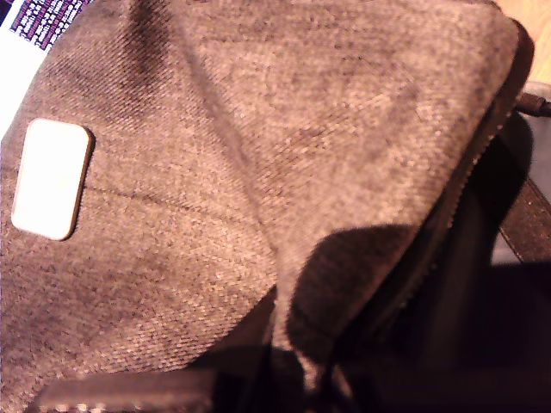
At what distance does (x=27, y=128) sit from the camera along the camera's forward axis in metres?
0.169

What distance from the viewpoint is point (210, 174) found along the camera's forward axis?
0.452 ft

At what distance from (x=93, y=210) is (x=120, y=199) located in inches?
0.58

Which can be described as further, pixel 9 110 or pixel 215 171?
pixel 9 110

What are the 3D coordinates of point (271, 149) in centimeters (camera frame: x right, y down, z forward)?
(-0.3, -1.7, 10.6)

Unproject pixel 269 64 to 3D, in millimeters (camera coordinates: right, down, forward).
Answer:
(-3, -41, 110)

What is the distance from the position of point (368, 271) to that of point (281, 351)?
0.080 ft

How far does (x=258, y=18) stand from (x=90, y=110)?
0.084m

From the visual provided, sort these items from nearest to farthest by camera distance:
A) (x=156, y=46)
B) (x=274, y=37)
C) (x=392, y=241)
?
(x=392, y=241)
(x=274, y=37)
(x=156, y=46)

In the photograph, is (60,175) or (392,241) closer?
(392,241)

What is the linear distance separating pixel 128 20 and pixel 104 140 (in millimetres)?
47

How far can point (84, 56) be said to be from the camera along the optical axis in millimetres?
152

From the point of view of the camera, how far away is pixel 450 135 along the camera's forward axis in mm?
78

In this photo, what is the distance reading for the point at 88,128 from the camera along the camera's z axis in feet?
0.526

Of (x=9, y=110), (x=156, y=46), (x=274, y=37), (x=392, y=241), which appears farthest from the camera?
(x=9, y=110)

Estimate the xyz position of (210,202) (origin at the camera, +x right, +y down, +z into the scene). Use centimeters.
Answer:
(-2.5, -0.3, 13.8)

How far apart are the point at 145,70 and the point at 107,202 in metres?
0.054

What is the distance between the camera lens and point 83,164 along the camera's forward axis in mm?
162

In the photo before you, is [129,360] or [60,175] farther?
[60,175]

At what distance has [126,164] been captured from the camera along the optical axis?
0.156m

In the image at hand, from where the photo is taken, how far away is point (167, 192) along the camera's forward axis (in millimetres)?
147

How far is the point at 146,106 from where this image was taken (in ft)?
0.492
